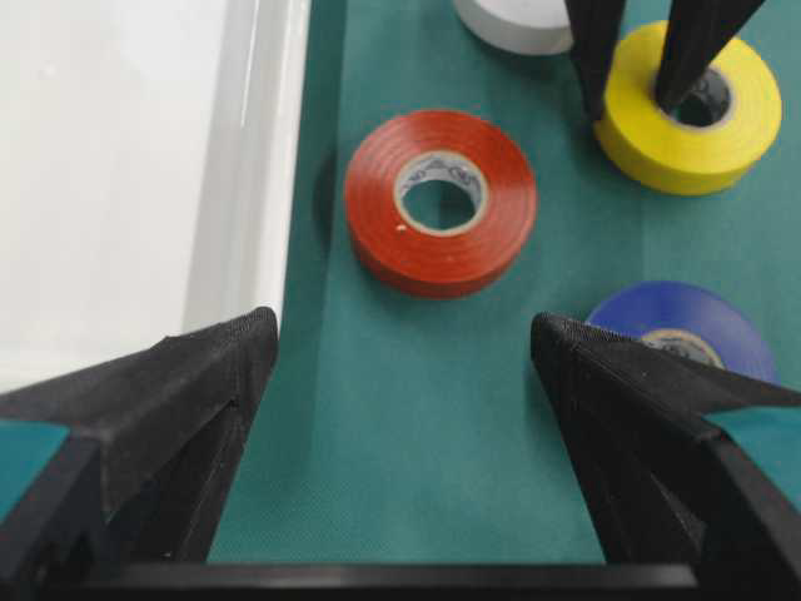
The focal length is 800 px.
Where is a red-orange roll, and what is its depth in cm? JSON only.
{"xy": [421, 147], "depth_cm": 31.4}
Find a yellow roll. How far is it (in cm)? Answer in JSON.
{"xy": [677, 157], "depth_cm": 31.5}
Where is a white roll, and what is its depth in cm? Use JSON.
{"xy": [532, 28], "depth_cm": 33.6}
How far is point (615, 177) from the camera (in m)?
0.34
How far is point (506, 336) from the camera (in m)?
0.31
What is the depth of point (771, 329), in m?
0.31
